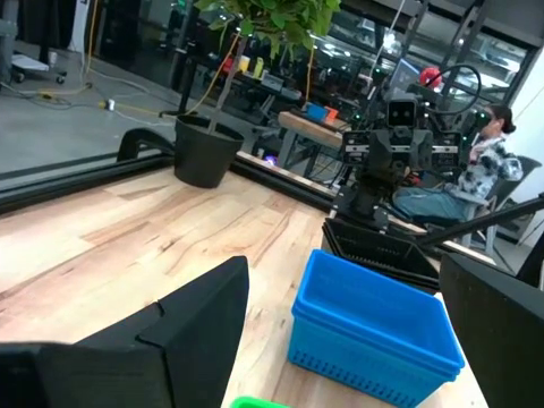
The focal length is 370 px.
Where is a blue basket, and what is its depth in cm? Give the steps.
Pixel: (373, 339)
Endpoints: (295, 302), (459, 369)
Size in pixels = √((459 - 295)² + (369 - 302)²) = 177 px
True size ≈ 14.3 cm
Distance = focal length · true size / size in pixels = 370 · 14.3 / 177 = 29.9 cm
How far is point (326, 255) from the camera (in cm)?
40.3
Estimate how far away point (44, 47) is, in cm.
353.6
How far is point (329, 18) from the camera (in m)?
0.572
